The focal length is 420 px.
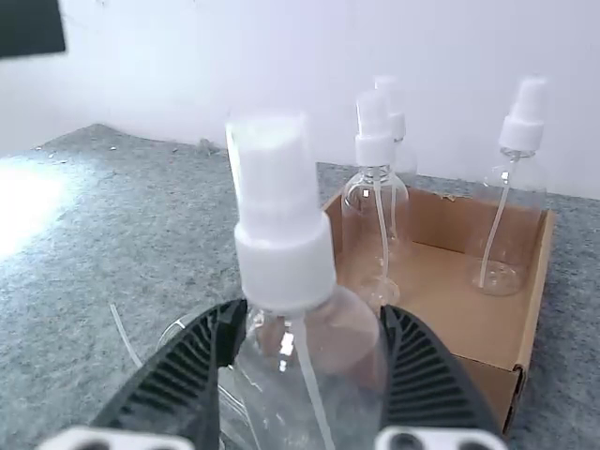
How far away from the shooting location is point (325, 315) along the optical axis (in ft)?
0.36

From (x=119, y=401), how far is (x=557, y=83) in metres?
0.47

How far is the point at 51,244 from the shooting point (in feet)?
1.34

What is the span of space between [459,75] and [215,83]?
313 mm

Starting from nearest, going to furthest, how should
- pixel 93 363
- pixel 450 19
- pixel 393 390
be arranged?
pixel 393 390
pixel 93 363
pixel 450 19

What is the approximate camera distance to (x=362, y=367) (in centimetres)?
11.1

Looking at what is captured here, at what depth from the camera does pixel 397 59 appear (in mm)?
479

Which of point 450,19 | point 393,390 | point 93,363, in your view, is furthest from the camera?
point 450,19

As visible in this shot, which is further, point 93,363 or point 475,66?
point 475,66

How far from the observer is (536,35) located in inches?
15.77

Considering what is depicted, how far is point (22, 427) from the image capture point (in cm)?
25.1

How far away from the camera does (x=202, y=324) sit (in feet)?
0.36

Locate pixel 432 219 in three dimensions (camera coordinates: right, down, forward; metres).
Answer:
(0.112, -0.003, 0.349)

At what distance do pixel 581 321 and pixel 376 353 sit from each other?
244 mm

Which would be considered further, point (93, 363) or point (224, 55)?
point (224, 55)

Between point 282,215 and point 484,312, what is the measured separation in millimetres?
260

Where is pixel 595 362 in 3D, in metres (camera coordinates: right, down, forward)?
(0.182, 0.085, 0.257)

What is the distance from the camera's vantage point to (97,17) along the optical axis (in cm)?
58.1

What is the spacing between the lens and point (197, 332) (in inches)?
4.25

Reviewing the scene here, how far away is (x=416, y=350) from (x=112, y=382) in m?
0.23

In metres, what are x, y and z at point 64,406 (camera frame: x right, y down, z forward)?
(-0.142, 0.112, 0.260)

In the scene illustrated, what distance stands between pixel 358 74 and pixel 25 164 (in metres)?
0.46

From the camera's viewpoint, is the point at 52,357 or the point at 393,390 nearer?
the point at 393,390
